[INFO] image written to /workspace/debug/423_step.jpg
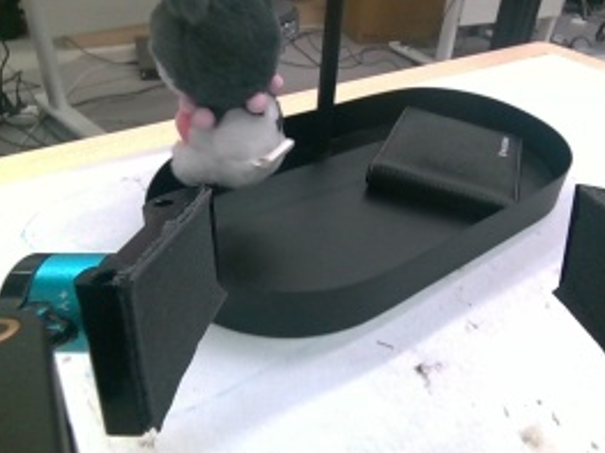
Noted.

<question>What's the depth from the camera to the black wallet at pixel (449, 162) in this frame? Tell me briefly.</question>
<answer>Depth: 0.337 m.</answer>
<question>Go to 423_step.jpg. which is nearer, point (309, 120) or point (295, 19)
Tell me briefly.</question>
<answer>Point (309, 120), by the look of it.</answer>
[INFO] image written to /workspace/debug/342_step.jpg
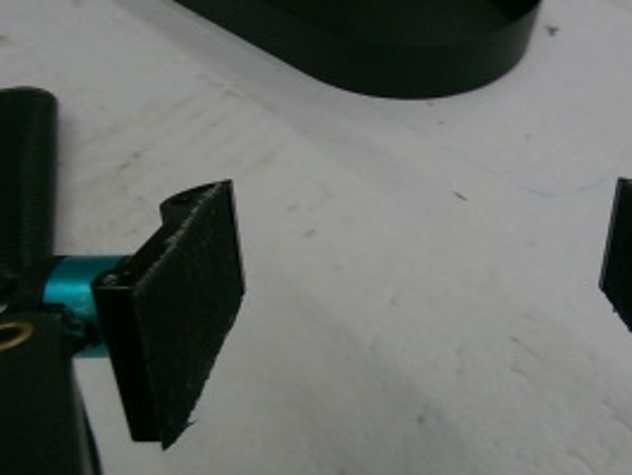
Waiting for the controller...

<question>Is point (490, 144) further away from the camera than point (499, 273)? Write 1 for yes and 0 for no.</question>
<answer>1</answer>
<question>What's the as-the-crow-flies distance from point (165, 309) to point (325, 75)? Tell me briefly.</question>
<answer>0.196 m</answer>
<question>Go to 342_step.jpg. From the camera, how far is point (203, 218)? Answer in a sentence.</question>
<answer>That's 0.097 m.</answer>
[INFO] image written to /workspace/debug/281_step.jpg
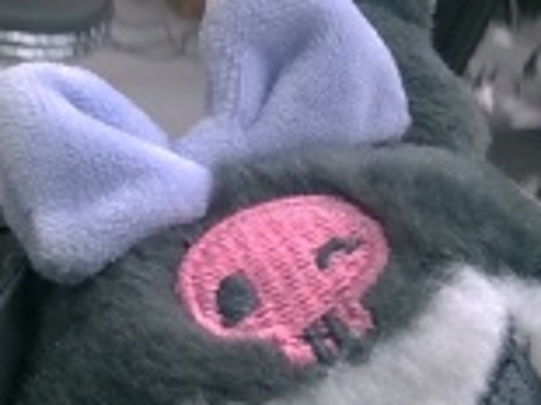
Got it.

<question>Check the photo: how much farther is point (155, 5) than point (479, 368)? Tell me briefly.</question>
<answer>Looks like 2.538 m.</answer>
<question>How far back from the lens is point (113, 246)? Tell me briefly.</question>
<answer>Maybe 0.085 m.</answer>
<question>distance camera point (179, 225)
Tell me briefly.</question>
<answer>0.087 m or so.</answer>
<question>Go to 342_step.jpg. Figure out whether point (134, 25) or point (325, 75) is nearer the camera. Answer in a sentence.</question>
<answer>Point (325, 75) is closer.</answer>
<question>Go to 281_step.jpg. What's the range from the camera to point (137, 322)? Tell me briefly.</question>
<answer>0.079 m or so.</answer>
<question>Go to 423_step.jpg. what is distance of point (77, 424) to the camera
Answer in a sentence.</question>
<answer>It's 0.199 m away.</answer>
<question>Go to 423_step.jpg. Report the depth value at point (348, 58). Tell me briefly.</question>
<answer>Roughly 2.384 m from the viewpoint.</answer>
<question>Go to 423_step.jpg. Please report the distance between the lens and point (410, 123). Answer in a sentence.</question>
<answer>Point (410, 123) sits about 0.378 m away.</answer>
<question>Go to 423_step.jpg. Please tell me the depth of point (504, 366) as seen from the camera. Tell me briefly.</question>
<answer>Maybe 0.223 m.</answer>
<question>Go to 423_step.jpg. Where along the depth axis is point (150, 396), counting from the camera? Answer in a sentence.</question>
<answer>Point (150, 396) sits about 0.077 m away.</answer>
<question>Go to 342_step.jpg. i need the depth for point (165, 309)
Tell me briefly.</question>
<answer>Looks like 0.082 m.</answer>
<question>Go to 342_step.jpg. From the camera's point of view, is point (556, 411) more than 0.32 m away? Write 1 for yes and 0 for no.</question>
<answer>0</answer>
